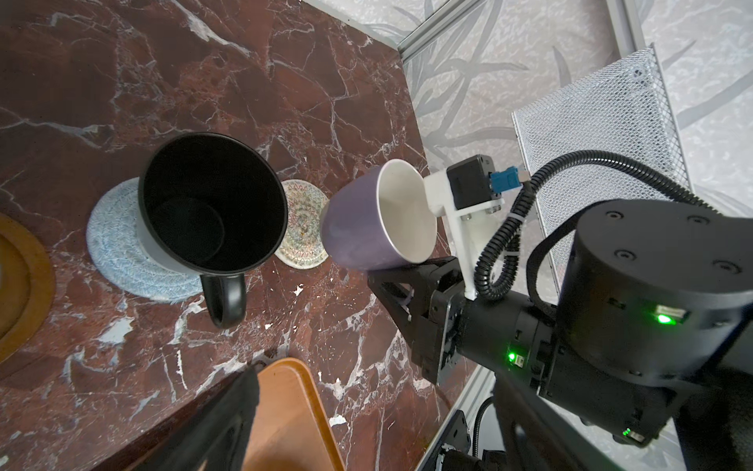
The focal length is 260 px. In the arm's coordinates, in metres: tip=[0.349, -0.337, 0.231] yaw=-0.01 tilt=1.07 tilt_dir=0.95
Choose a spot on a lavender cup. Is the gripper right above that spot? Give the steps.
Lavender cup: pixel (377, 218)
Where the gripper would land: (195, 356)
Gap right in the image ≈ 0.064 m
Gap up in the image ≈ 0.097 m
Image right, in the arm's axes = (cos(yaw), sin(yaw)) = (cos(-0.01), sin(-0.01)) = (1.000, -0.010)
Image up, in the arm's axes = (-sin(yaw), cos(yaw)) = (0.010, 1.000)
Move = gap right × image right + gap up × image up = 0.064 × (1.000, -0.010) + 0.097 × (0.010, 1.000) = (0.065, 0.096) m
Target = tip + move = (0.349, -0.337) + (0.065, 0.096) = (0.414, -0.241) m
Distance to move = √(0.065² + 0.096²) = 0.116 m
Lined up (within 0.02 m)? 0.116 ≥ 0.02, so no
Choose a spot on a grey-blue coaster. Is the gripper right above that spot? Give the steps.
Grey-blue coaster: pixel (124, 263)
Where the gripper would land: (195, 356)
Gap right in the image ≈ -0.064 m
Gap up in the image ≈ 0.067 m
Image right, in the arm's axes = (cos(yaw), sin(yaw)) = (cos(-0.01), sin(-0.01)) = (1.000, -0.010)
Image up, in the arm's axes = (-sin(yaw), cos(yaw)) = (0.010, 1.000)
Move = gap right × image right + gap up × image up = -0.064 × (1.000, -0.010) + 0.067 × (0.010, 1.000) = (-0.063, 0.068) m
Target = tip + move = (0.349, -0.337) + (-0.063, 0.068) = (0.286, -0.269) m
Distance to move = √((-0.063)² + 0.068²) = 0.093 m
Lined up (within 0.02 m)? 0.093 ≥ 0.02, so no
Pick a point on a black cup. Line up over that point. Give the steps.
Black cup: pixel (213, 203)
Where the gripper would land: (195, 356)
Gap right in the image ≈ -0.015 m (measured in the arm's xy plane; from this camera angle, the point appears right of the landing spot)
Gap up in the image ≈ 0.127 m
Image right, in the arm's axes = (cos(yaw), sin(yaw)) = (cos(-0.01), sin(-0.01)) = (1.000, -0.010)
Image up, in the arm's axes = (-sin(yaw), cos(yaw)) = (0.010, 1.000)
Move = gap right × image right + gap up × image up = -0.015 × (1.000, -0.010) + 0.127 × (0.010, 1.000) = (-0.014, 0.127) m
Target = tip + move = (0.349, -0.337) + (-0.014, 0.127) = (0.335, -0.210) m
Distance to move = √((-0.014)² + 0.127²) = 0.128 m
Lined up already (within 0.02 m)? 0.128 ≥ 0.02, so no
